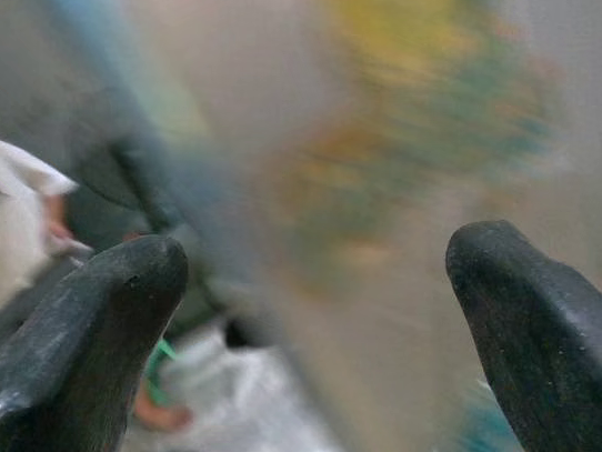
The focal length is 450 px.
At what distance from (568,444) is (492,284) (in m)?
0.03

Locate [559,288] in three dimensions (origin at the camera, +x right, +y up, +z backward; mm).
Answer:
(39, -9, -69)

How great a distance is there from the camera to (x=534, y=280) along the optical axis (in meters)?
0.07

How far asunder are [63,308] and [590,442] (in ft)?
0.25

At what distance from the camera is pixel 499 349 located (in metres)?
0.08

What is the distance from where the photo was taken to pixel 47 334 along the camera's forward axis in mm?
60

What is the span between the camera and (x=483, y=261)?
87 millimetres

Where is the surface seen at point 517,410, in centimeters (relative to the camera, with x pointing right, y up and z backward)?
(3.7, -3.2, -7.9)

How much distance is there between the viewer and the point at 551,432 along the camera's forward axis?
2.72 inches

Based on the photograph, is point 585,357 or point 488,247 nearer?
point 585,357

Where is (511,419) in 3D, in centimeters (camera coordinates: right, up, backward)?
(3.8, -3.5, -8.2)

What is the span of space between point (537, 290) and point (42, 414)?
7.2 centimetres

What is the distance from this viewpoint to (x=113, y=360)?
7.0cm

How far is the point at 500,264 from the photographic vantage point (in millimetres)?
81

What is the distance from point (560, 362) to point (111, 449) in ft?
0.24

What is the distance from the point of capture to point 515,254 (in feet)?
0.27

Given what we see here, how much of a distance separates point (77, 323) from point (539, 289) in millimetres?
69

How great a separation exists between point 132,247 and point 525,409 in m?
0.08

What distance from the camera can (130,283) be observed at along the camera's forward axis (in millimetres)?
77

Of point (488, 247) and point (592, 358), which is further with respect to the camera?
point (488, 247)
